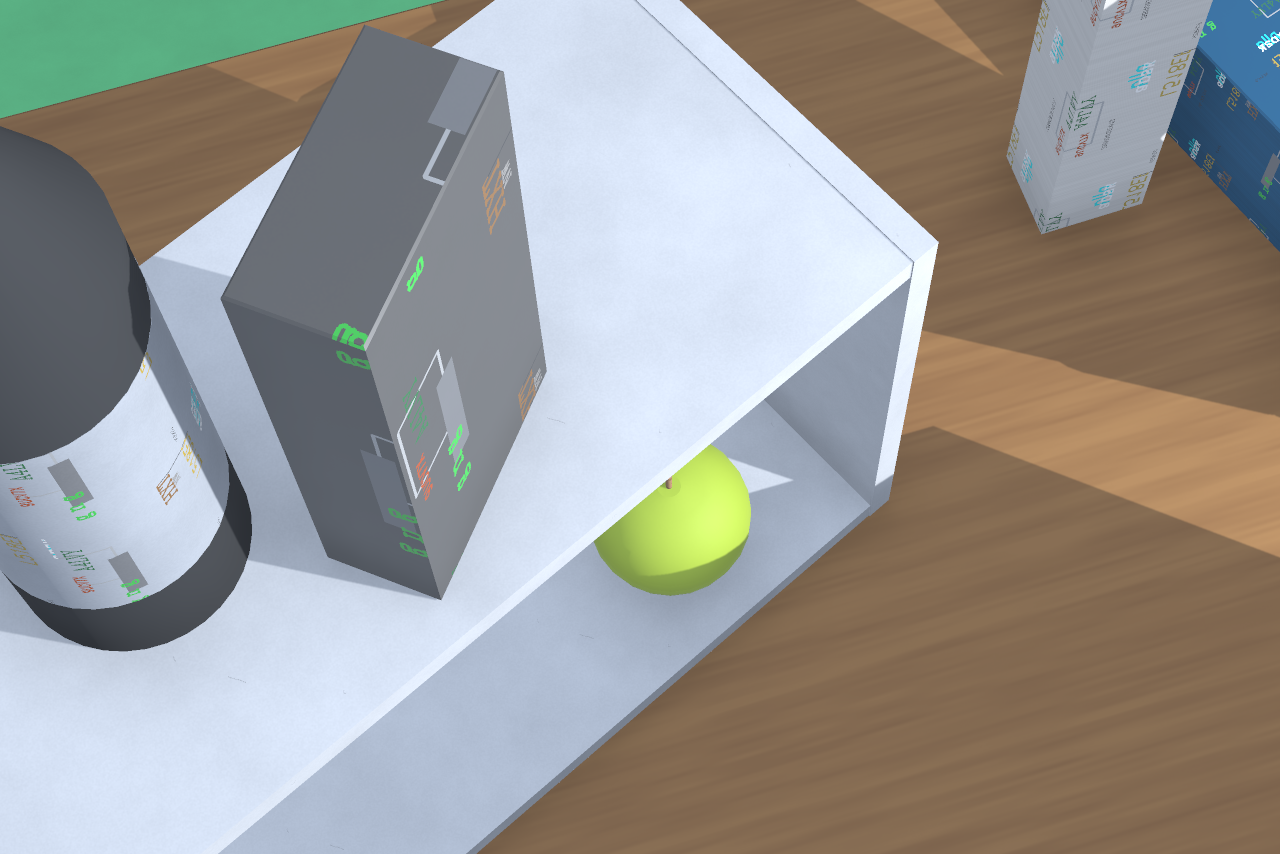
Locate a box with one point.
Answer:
[396, 308]

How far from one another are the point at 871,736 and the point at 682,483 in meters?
0.131

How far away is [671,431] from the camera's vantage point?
2.494 feet

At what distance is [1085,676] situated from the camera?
96.2cm

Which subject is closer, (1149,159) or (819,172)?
(819,172)

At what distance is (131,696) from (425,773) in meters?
0.230

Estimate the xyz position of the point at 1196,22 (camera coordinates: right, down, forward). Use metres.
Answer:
(0.214, -0.155, 0.913)

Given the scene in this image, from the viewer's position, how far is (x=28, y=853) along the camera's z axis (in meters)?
0.710

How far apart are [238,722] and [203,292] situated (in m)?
0.149

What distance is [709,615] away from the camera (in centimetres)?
96.5

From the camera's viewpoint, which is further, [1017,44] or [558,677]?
[1017,44]

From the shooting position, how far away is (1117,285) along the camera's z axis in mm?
1032

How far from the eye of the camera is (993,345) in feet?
3.354

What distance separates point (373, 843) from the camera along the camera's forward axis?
931mm

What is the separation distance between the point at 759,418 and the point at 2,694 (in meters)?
0.374

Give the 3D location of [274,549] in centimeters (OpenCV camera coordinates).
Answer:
(-11.5, 3.9, 74.7)

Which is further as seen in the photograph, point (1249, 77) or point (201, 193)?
point (201, 193)

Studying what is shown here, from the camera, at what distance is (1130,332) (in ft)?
3.356
